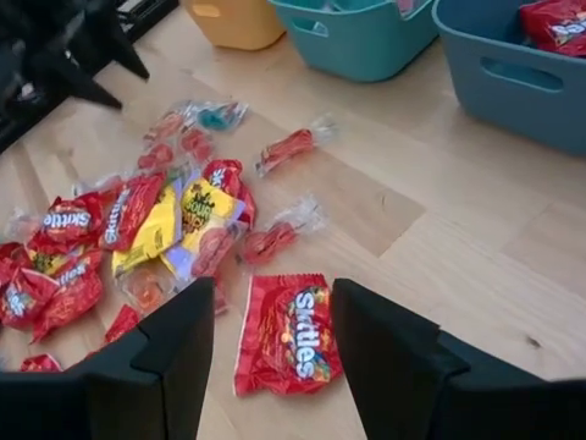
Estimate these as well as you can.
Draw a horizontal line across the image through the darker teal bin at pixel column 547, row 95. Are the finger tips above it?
No.
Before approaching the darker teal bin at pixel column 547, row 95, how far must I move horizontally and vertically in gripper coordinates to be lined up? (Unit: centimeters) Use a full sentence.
To line the gripper up with the darker teal bin at pixel column 547, row 95 in its own frame, it should move 16.3 centimeters to the right and 4.5 centimeters up.
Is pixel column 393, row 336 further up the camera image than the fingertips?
No.
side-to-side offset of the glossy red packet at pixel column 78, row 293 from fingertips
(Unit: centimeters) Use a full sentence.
The left/right displacement of the glossy red packet at pixel column 78, row 293 relative to the tool tip is 15.0 centimeters to the left.
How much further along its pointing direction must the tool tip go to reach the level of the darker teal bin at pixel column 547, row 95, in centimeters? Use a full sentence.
Ignoring sideways offset, the darker teal bin at pixel column 547, row 95 is ahead of the fingertips along the approach axis by 13.5 centimeters.
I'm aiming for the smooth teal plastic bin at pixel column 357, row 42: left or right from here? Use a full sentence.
With respect to the fingers, the smooth teal plastic bin at pixel column 357, row 42 is located on the right.
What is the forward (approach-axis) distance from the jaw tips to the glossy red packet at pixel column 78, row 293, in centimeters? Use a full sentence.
The along-axis distance from the fingertips to the glossy red packet at pixel column 78, row 293 works out to 20.5 centimeters.
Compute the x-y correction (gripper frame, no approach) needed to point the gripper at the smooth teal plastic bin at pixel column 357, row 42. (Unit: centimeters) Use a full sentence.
The in-plane displacement from the gripper axis to the smooth teal plastic bin at pixel column 357, row 42 amounts to 8.5 centimeters to the right and 8.1 centimeters up.
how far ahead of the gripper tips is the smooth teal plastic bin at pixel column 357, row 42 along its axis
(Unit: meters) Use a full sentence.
Moving straight along its axis, the tool tip reaches the level of the smooth teal plastic bin at pixel column 357, row 42 after 0.248 meters.
